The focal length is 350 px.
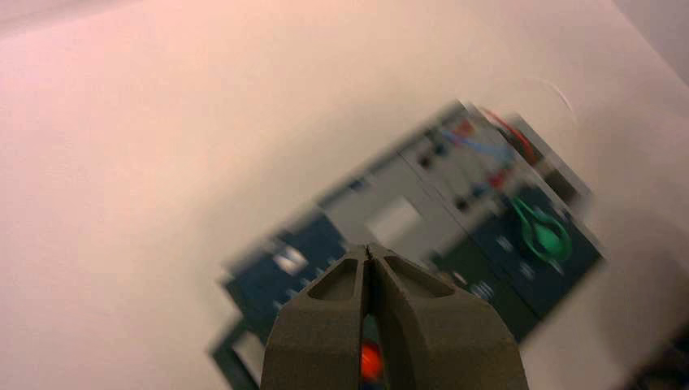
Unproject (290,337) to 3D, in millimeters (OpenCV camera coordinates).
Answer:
(-11, 29, 73)

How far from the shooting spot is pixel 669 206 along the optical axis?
18.35 inches

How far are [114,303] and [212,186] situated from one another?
15.2 cm

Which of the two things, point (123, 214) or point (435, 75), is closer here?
point (123, 214)

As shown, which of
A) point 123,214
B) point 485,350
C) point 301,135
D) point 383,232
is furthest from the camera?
point 301,135

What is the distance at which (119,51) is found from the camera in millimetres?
434

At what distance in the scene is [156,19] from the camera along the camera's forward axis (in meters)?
0.454

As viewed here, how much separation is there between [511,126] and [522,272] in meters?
0.159

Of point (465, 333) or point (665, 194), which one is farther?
point (665, 194)

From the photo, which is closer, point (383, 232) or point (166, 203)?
point (383, 232)

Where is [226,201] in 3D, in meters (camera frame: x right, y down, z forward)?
(-0.133, 0.004, 0.398)

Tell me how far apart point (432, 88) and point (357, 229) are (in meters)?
0.261

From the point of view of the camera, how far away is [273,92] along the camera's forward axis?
17.66 inches

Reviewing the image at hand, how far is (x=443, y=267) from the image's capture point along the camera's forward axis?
1.070ft

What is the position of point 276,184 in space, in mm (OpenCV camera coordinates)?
(-78, -15, 412)

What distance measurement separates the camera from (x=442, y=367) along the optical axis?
69 millimetres

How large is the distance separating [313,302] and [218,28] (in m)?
0.480

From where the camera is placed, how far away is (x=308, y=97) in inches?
17.85

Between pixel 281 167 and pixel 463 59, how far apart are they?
12.14 inches

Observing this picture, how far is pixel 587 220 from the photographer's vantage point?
44.7 centimetres

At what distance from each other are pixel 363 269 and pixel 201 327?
0.303 meters

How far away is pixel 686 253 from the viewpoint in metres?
0.446

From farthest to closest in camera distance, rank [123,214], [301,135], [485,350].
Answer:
[301,135], [123,214], [485,350]
